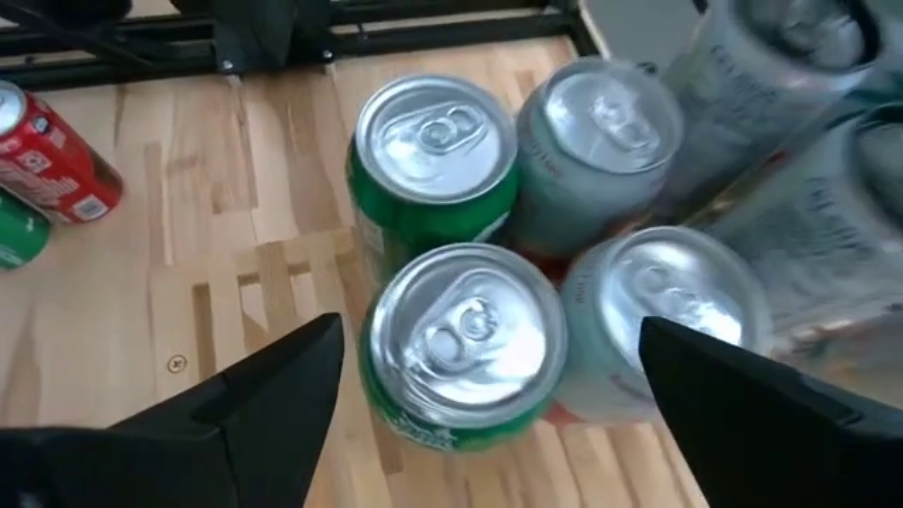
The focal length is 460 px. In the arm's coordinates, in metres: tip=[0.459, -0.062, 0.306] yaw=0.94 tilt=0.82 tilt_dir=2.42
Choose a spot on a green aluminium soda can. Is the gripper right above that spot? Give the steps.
Green aluminium soda can: at (462, 346)
Where the gripper would land: (493, 349)
Gap right in the picture ≈ -0.009 m
Gap up in the picture ≈ 0.000 m
Picture right, in the arm's axes = (cos(yaw), sin(yaw)) = (cos(0.94), sin(0.94)) = (0.590, 0.808)
Picture up, in the arm's axes = (-sin(yaw), cos(yaw)) = (-0.808, 0.590)
Move = gap right × picture right + gap up × picture up = -0.009 × (0.590, 0.808) + 0.000 × (-0.808, 0.590) = (-0.005, -0.007) m
New position = tip + move = (0.459, -0.062) + (-0.005, -0.007) = (0.454, -0.069) m
Length of the move = √((-0.005)² + (-0.007)²) = 0.009 m
Lined up (within 0.02 m)? 0.009 < 0.02, so yes
